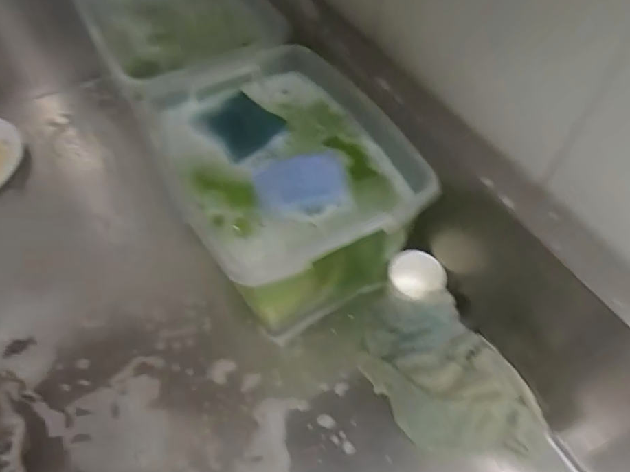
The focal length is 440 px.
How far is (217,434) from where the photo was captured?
49.1cm

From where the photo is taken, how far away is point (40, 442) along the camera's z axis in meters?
0.49

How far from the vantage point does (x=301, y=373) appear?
1.740 feet

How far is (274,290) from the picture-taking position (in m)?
0.48

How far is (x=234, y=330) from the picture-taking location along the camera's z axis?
1.852ft

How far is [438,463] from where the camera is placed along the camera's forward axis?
1.474 ft

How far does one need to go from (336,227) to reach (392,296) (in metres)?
0.15

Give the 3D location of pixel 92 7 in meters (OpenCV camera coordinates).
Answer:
(-0.320, -0.329, 0.627)

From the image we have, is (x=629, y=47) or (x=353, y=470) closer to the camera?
(x=353, y=470)

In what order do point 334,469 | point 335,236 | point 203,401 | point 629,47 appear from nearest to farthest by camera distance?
1. point 335,236
2. point 334,469
3. point 203,401
4. point 629,47

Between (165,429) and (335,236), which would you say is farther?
(165,429)

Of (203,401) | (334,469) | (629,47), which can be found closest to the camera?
(334,469)

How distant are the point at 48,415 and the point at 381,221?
17.38 inches

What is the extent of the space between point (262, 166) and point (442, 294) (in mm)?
265

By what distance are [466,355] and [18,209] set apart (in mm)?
707

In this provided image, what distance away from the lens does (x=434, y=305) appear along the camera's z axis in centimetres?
51.6

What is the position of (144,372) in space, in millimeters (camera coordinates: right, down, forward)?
(-210, 169, 537)

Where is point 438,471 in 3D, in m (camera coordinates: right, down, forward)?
(0.127, 0.241, 0.446)

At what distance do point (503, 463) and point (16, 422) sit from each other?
539 mm

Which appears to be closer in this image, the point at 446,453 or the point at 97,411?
the point at 446,453

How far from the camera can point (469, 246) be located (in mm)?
540

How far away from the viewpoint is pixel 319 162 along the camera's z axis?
0.51 meters

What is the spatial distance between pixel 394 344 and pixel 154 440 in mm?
294
